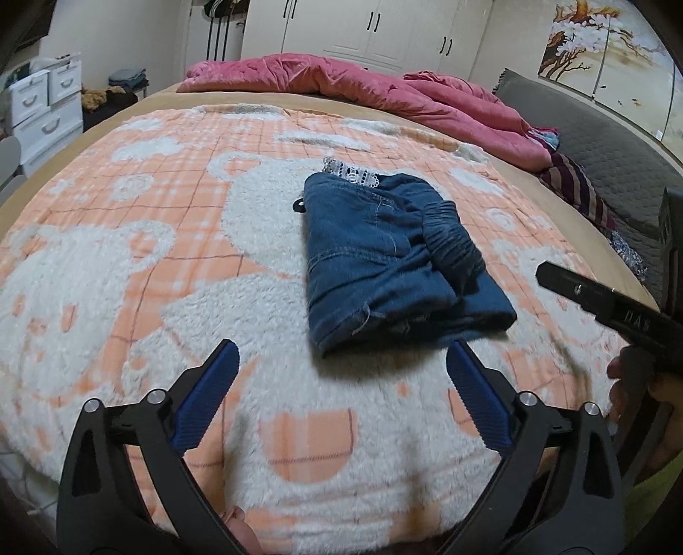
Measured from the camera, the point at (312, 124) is 50.3 centimetres away.
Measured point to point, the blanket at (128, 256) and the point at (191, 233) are 6.6 centimetres apart.
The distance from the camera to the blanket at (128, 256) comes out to 17.8 centimetres.
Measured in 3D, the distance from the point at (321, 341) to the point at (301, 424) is 5.2 centimetres.
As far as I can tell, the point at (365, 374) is 16.3 centimetres from the camera.
